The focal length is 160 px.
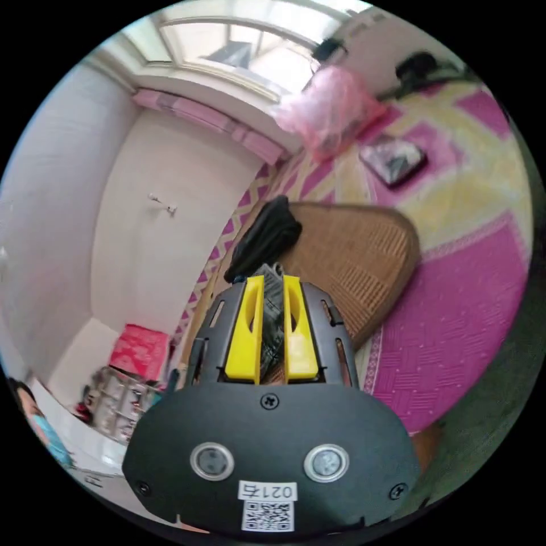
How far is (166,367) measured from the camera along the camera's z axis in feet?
7.80

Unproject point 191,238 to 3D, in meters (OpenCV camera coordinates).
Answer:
(-1.212, -0.563, 2.137)

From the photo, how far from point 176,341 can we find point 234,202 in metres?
2.93

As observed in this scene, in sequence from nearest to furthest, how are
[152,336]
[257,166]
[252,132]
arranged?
1. [252,132]
2. [257,166]
3. [152,336]

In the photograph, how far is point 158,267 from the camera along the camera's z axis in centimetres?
220.3

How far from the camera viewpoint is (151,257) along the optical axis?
6.890 ft

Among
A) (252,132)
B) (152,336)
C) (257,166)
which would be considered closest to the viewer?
(252,132)

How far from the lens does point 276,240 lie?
457 mm

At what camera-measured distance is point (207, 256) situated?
2303 mm

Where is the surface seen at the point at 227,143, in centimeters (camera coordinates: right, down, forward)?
(-62.8, -176.0, 164.7)

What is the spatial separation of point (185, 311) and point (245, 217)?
6.431ft

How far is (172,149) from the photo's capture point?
1501 mm

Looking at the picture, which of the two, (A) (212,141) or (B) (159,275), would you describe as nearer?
(A) (212,141)

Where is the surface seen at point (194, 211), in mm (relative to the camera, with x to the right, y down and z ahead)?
(-1122, -903, 1975)

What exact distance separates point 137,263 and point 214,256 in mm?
1344

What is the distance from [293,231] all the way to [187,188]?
2.13m

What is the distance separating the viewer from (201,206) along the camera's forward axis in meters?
1.96

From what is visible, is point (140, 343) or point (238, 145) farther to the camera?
point (140, 343)

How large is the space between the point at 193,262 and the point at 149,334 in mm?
1924

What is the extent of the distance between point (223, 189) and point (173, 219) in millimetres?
837

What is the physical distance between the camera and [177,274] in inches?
91.69

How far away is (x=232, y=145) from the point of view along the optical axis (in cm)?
167.4
